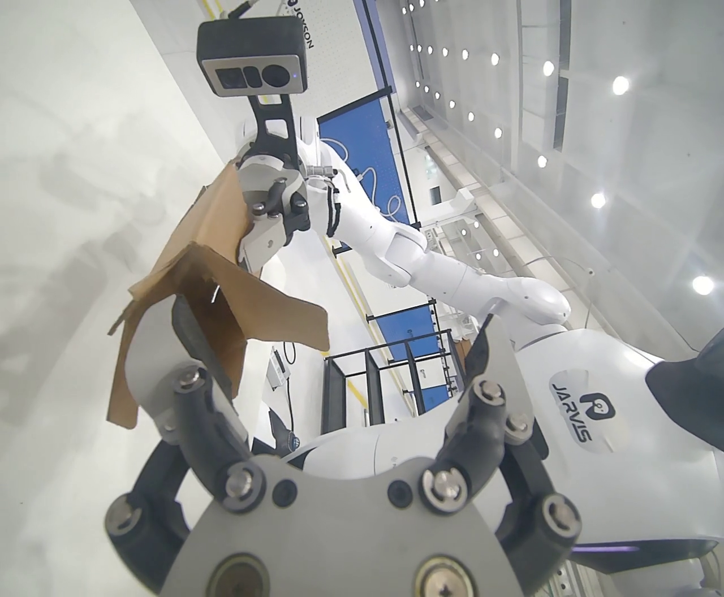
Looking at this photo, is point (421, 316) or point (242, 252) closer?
point (242, 252)

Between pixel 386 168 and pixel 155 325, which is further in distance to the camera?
pixel 386 168

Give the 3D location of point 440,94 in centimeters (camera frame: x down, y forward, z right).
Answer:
(-461.0, 575.1, 207.8)

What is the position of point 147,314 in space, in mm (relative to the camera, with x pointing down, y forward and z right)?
(4, 93, -70)

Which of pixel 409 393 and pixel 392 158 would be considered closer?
pixel 392 158

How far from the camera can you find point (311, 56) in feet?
7.21

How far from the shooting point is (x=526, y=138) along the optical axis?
427.1cm

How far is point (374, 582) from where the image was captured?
1.81 inches

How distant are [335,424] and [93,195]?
6.815ft

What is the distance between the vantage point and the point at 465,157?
18.841ft

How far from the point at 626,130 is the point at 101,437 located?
4.90m

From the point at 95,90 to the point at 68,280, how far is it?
245mm

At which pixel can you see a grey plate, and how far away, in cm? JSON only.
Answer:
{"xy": [351, 532], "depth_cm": 5.2}

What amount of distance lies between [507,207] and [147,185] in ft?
20.09

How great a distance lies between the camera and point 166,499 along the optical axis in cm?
7.0

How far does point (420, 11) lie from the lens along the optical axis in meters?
4.89

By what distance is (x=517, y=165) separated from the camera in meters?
4.62

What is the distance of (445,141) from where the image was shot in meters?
5.96
